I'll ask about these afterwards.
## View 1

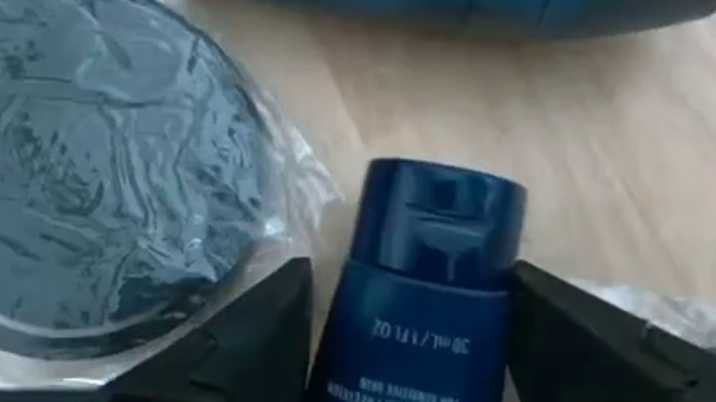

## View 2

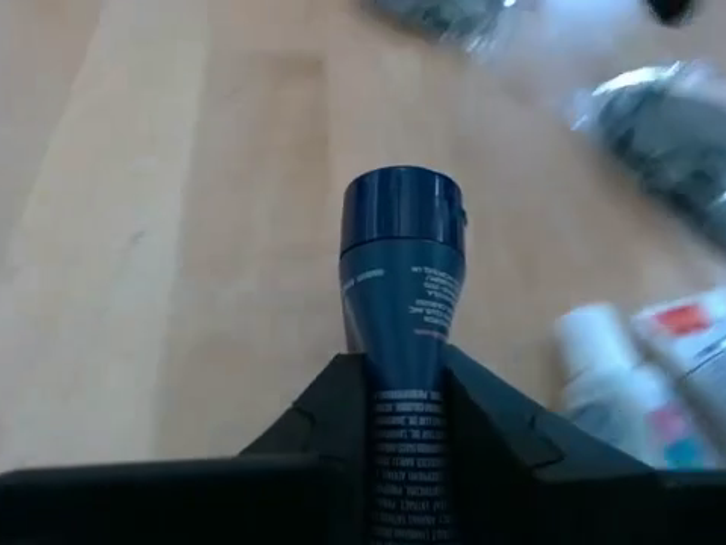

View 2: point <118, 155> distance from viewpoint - 16 cm
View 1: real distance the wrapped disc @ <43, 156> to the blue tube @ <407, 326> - 8 cm
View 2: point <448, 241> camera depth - 10 cm
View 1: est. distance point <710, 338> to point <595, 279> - 2 cm
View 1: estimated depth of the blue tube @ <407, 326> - 8 cm
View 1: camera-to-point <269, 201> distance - 11 cm
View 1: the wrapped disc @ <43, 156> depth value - 10 cm
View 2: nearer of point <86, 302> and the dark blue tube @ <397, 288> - the dark blue tube @ <397, 288>
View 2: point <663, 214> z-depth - 18 cm
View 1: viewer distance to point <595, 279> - 11 cm
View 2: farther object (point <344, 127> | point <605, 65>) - point <605, 65>
